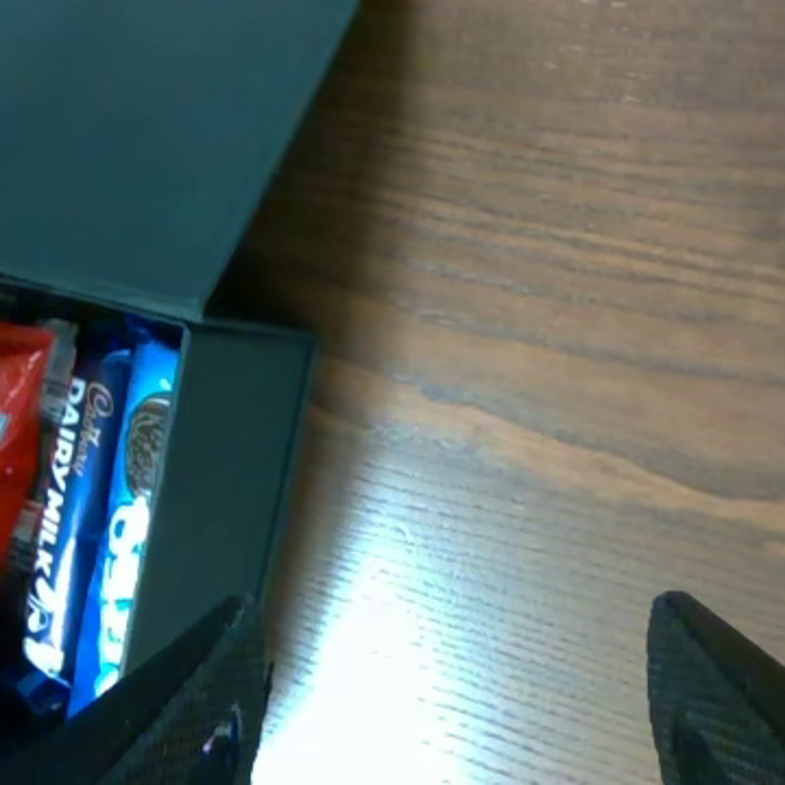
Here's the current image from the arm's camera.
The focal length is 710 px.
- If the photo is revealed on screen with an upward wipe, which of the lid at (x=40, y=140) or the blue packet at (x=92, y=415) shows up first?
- The blue packet.
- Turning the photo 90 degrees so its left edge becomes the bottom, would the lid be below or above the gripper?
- Below.
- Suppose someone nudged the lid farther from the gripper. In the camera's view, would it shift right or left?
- Left.
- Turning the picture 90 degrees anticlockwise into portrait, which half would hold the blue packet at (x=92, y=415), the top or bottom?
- Bottom.
